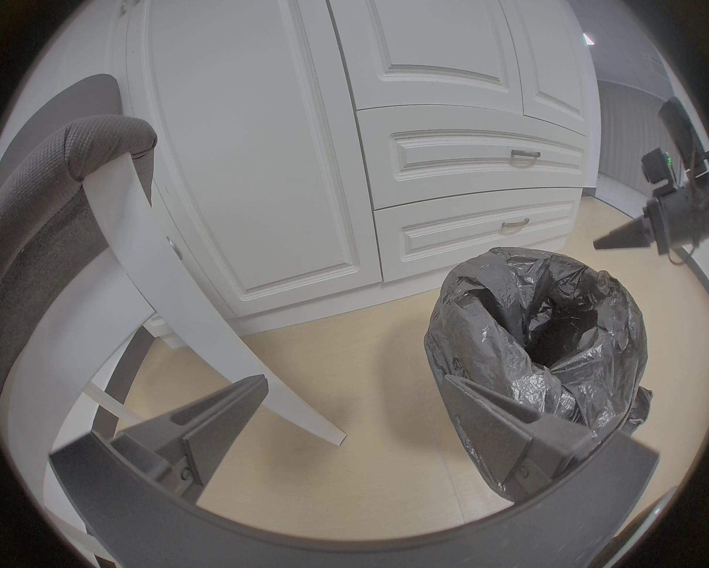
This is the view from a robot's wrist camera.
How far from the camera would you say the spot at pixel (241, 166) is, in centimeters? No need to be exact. It's roughly 27 centimeters from the lens.
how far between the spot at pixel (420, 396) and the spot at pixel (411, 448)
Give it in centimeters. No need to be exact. Just about 10 centimeters.
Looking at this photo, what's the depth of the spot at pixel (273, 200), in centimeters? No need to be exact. I'd estimate 32 centimeters.
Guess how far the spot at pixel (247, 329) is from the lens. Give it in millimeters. Looks like 507 millimeters.
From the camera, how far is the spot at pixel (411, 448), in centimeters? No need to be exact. I'd estimate 25 centimeters.
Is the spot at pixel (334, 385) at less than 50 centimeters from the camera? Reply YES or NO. YES
